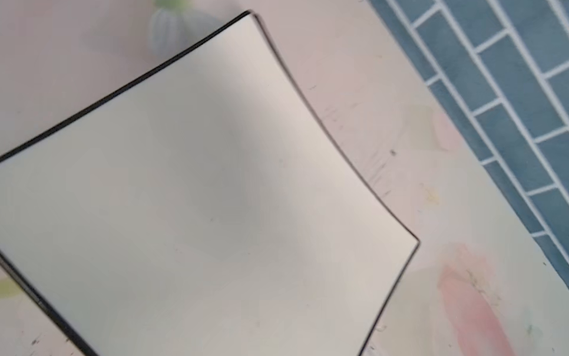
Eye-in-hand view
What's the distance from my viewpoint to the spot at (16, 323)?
It's roughly 187 millimeters from the lens.
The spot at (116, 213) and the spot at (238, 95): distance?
Close to 123 millimeters.
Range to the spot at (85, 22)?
Depth: 265 millimeters.
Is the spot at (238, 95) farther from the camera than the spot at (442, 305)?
No.
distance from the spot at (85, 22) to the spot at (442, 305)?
364 millimeters or so.
